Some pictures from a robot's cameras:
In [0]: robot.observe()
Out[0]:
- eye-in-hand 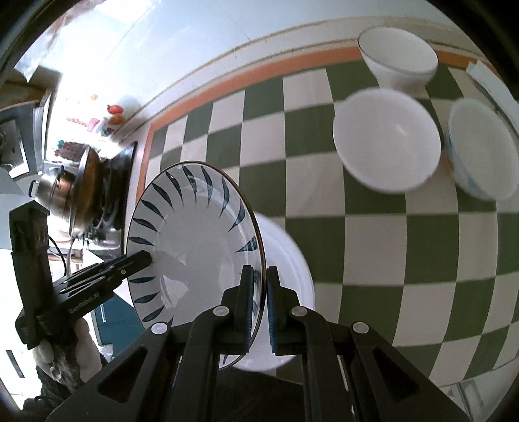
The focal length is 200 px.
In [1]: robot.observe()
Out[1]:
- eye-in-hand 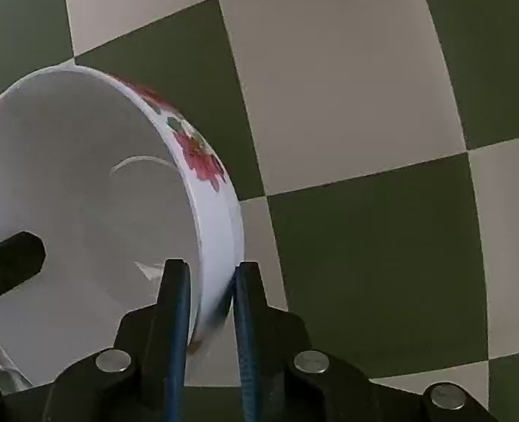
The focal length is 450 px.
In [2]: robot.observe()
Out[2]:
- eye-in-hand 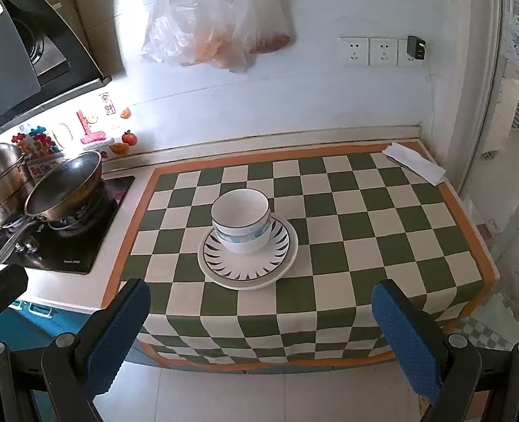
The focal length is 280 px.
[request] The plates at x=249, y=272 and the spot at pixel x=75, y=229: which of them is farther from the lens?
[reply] spot at pixel x=75, y=229
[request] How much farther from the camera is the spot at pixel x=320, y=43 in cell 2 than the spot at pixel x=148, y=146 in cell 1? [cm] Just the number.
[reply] 49.0
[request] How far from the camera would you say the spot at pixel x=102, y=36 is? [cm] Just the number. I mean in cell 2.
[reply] 61.6
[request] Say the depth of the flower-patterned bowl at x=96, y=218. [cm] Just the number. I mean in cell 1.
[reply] 17.7
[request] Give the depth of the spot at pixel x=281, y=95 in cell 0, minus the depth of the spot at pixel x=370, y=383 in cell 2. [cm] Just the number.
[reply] -71.0
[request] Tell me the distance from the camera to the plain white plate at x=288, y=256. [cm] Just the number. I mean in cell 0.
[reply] 20.0
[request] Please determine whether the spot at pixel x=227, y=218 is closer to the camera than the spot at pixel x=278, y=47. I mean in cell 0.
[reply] Yes
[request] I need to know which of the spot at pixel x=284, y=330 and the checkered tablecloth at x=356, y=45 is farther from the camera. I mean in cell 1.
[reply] checkered tablecloth at x=356, y=45
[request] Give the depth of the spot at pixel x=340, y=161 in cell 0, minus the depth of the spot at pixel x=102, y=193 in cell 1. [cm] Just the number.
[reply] 5.3
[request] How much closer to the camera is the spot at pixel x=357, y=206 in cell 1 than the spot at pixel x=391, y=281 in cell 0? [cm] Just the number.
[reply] 2.6
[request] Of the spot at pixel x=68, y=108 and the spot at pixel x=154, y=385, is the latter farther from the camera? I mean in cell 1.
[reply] No
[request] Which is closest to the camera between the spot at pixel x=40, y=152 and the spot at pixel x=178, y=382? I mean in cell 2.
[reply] spot at pixel x=40, y=152
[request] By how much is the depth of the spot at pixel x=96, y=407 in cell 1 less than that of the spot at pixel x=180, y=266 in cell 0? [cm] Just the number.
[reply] 11.9
